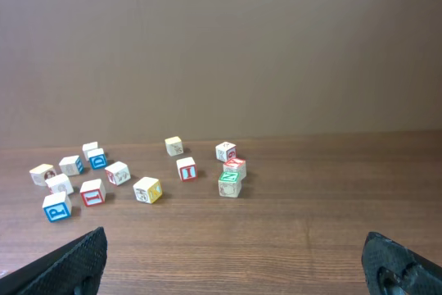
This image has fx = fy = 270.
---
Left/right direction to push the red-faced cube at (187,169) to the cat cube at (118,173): left.
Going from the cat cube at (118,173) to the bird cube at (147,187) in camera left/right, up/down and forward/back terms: 7.3 cm right, 1.6 cm down and 5.8 cm back.
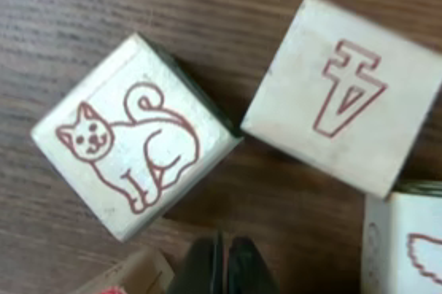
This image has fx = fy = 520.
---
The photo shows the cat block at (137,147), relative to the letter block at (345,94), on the left.
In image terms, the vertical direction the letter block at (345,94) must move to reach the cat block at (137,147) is down.
